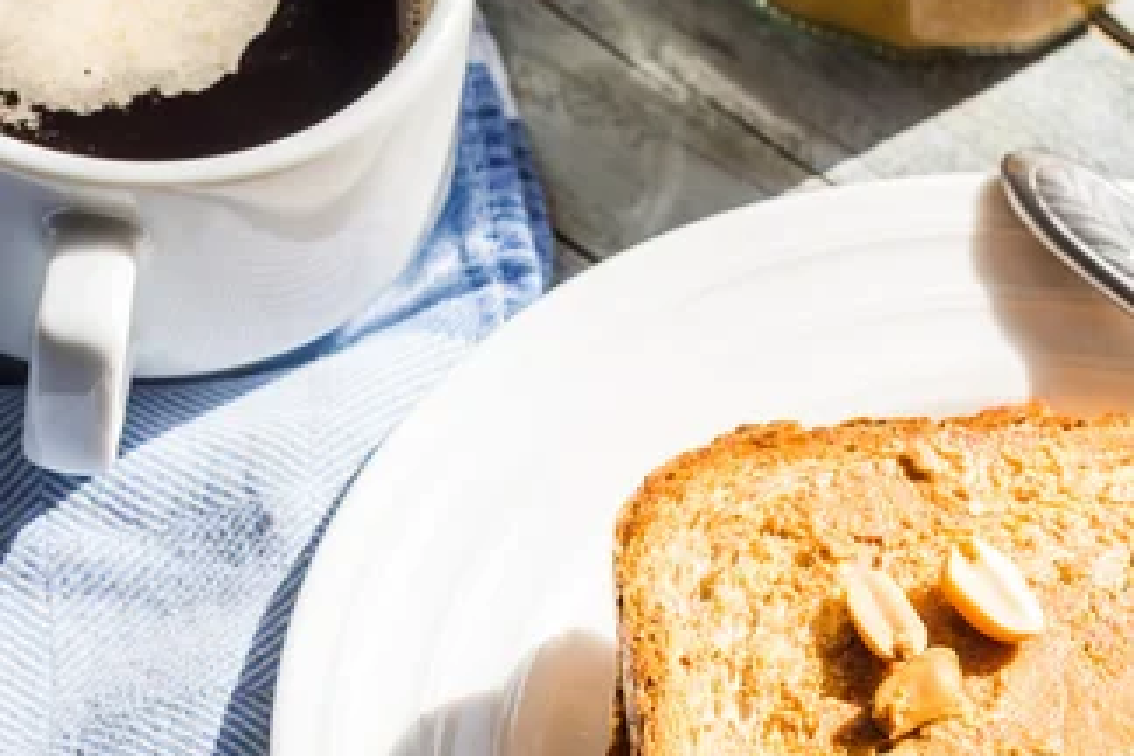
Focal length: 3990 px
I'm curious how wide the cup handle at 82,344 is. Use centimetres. Approximately 1.3 cm.
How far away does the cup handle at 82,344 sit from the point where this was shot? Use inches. 22.1 in or so.
